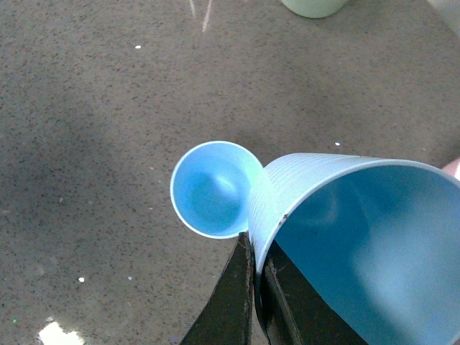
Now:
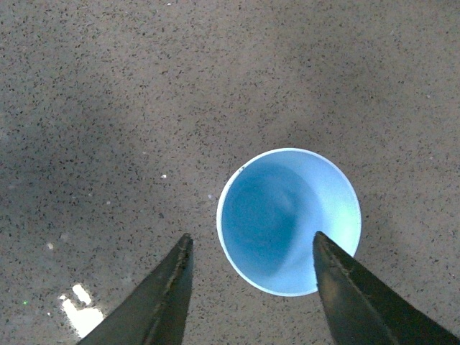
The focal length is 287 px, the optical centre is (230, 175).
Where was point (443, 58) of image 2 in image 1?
[357, 78]
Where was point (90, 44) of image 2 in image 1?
[76, 79]
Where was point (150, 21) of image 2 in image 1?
[123, 60]
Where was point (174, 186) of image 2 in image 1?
[144, 186]
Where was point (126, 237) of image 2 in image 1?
[105, 229]
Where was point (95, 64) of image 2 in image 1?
[79, 94]
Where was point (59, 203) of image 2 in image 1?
[49, 203]
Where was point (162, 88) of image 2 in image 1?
[133, 110]
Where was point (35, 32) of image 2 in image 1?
[32, 72]
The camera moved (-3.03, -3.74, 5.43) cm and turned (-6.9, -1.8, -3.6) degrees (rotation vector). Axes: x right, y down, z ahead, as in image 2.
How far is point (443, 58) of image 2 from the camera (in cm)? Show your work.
Same point in image 1: (357, 78)
Lens distortion: small
Without the rotation = (357, 78) rotated by (6.9, 1.8, 3.6) degrees = (382, 45)
Parallax in x = 382 - 443 = -61 px
Pixels from centre = 382 - 230 = 152 px
Depth = (focal length · move right - pixels from centre · move ahead) / parallax = (287 · (-3.03) - 152 · 5.43) / (-61) = (-869.61 - 825.36) / (-61) = -1694.97 / (-61) = 27.8 cm
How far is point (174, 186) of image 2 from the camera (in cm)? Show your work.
Same point in image 1: (144, 186)
Lens distortion: small
Without the rotation = (144, 186) rotated by (6.9, 1.8, 3.6) degrees = (154, 146)
Parallax in y = 146 - 186 = -40 px
Pixels from centre = 146 - 175 = -29 px
Depth = (focal length · move down - pixels from centre · move ahead) / parallax = (287 · (-3.74) - (-29) · 5.43) / (-40) = (-1073.38 - (-157.47)) / (-40) = -915.91 / (-40) = 22.9 cm
